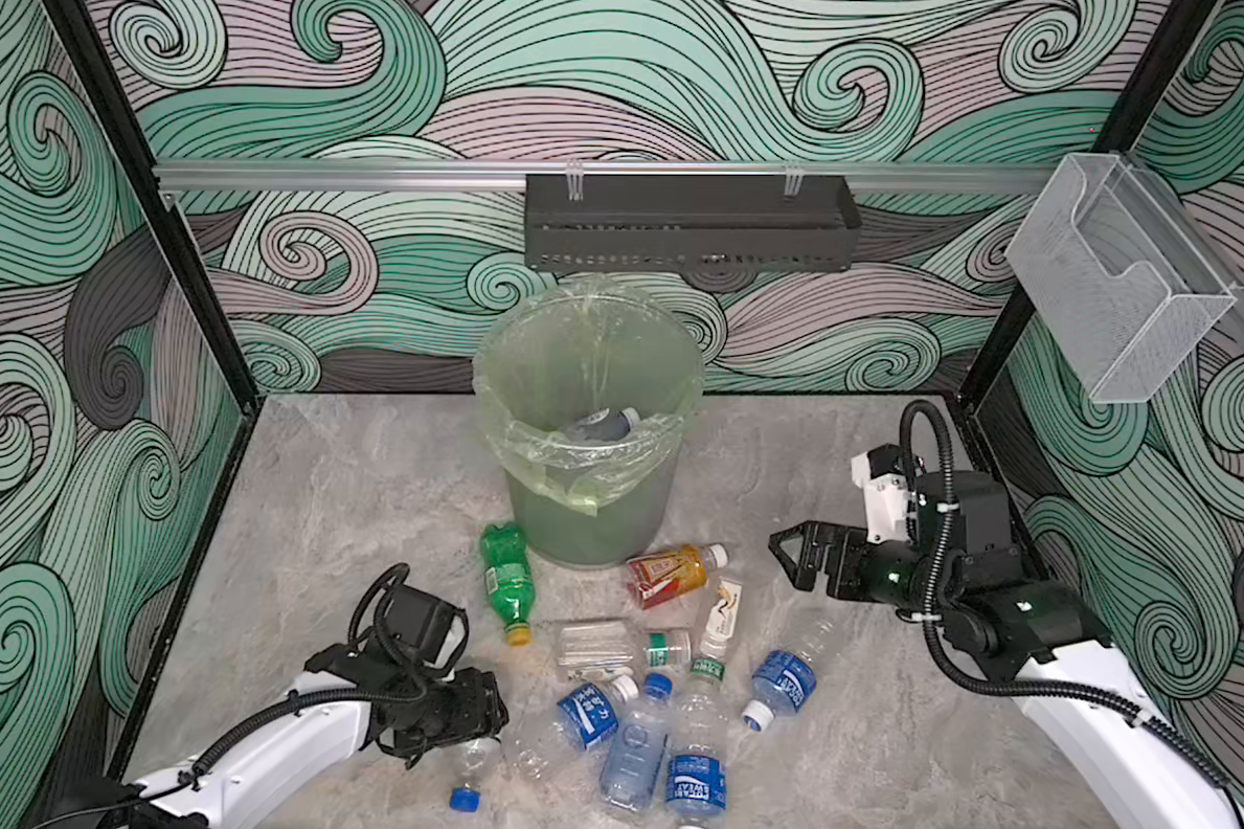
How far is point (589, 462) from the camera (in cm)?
78.6
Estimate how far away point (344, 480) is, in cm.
112.6
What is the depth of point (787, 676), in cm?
86.3
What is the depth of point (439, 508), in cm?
109.7
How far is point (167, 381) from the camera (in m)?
1.05
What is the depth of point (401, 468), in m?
1.15
